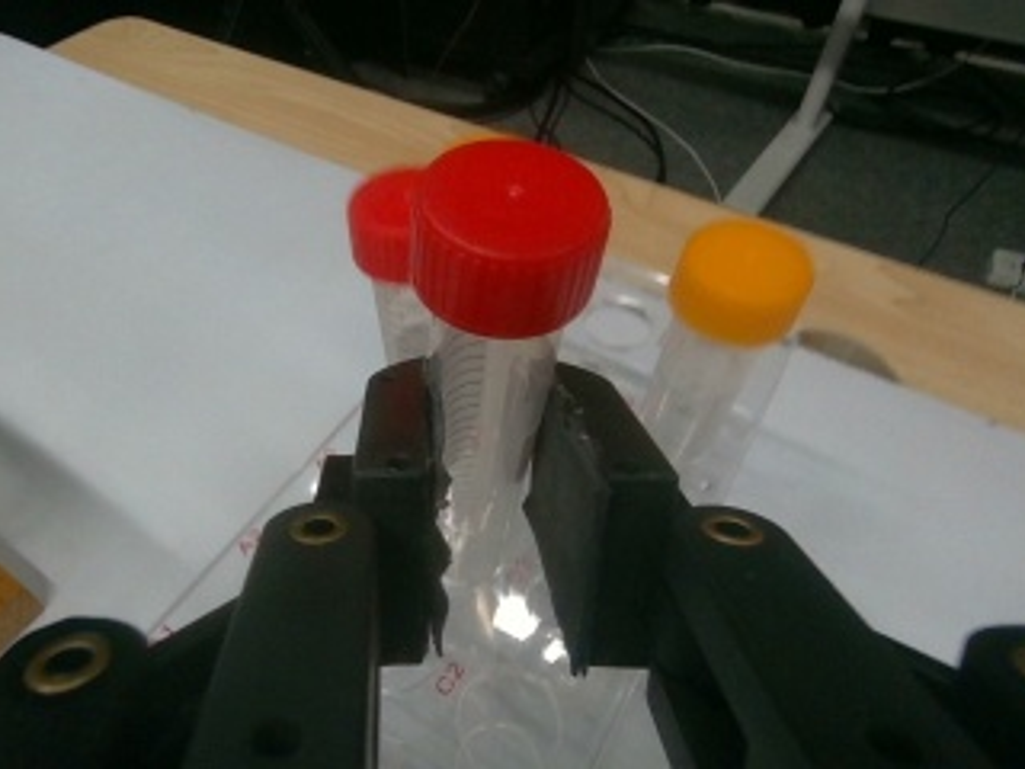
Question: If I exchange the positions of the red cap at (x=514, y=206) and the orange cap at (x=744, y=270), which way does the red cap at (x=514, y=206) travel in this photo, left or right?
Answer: Right

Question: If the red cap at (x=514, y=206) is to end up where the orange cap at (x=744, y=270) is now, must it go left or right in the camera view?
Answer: Right

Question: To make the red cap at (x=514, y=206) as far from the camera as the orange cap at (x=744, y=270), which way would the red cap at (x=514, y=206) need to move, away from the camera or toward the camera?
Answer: Away from the camera

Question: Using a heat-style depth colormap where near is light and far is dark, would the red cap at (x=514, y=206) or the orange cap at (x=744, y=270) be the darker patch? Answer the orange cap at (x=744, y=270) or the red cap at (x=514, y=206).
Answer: The orange cap

